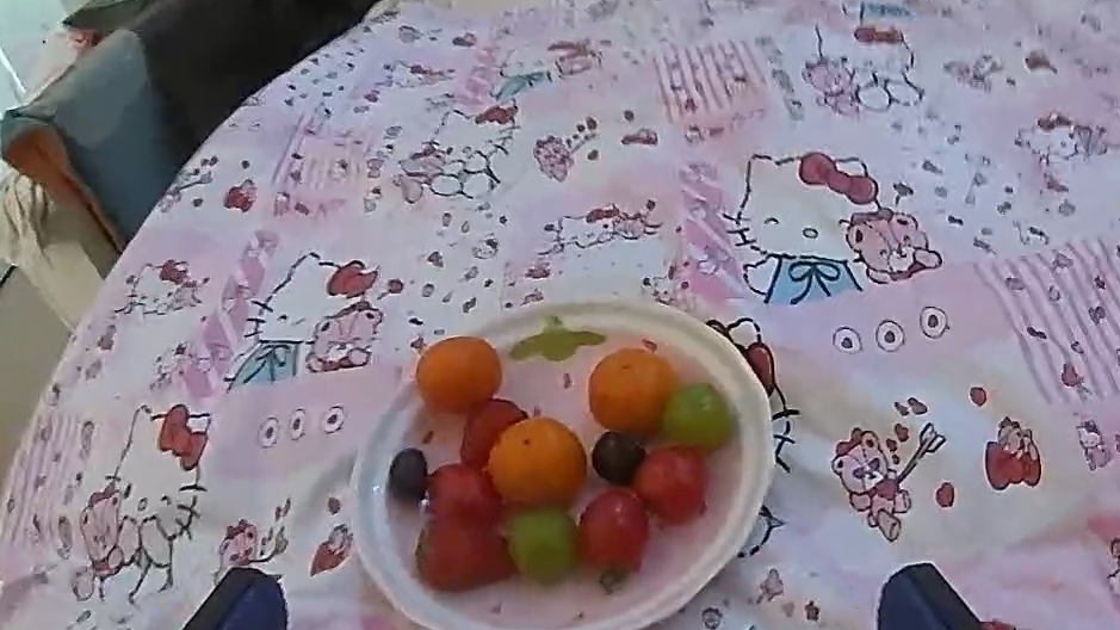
Q: Given a maximum jaw aperture of 0.021 meters, is one of the fruits too wide to be grasped between the jaws?
A: Yes
Q: Pretend the robot grabs the soft printed cotton-like cloth at pixel (970, 408) and brings it to the fruits. Does the gripper carry it left or right in the frame?
A: Left
Q: In this photo, with respect to the smooth white plate at pixel (707, 563), does the soft printed cotton-like cloth at pixel (970, 408) appear left or right?
A: Right
Q: Which direction in the image, down or up, should the soft printed cotton-like cloth at pixel (970, 408) be moved toward the smooth white plate at pixel (707, 563)?
A: Down
